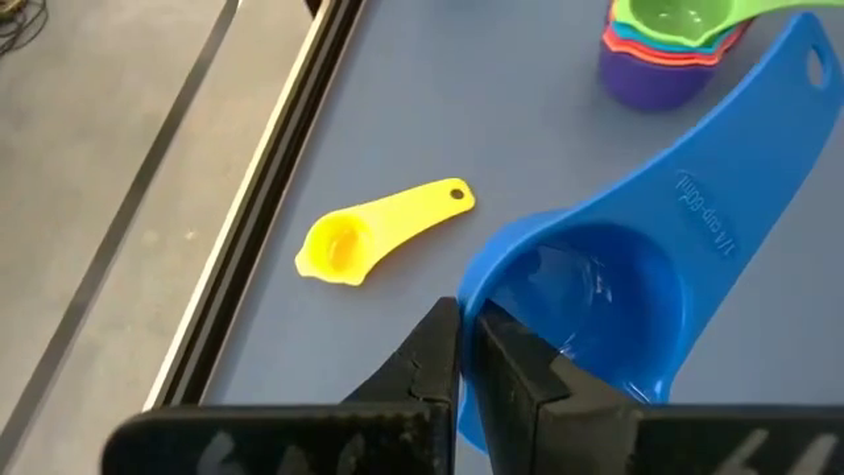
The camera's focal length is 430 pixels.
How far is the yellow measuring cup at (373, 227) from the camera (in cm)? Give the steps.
Actual span ≈ 12.9 cm
Edge pixels: (302, 276), (448, 178)
Apparent span = √((448 - 302)² + (276 - 178)²) = 176 px
Distance = focal length · actual span / apparent span = 430 · 12.9 / 176 = 31.5 cm
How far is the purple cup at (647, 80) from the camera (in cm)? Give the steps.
Actual span ≈ 6.7 cm
Edge pixels: (601, 71), (699, 91)
Apparent span = √((699 - 601)² + (91 - 71)²) = 100 px
Distance = focal length · actual span / apparent span = 430 · 6.7 / 100 = 28.8 cm
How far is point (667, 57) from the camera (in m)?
0.27
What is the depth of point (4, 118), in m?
1.76
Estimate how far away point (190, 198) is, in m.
1.48
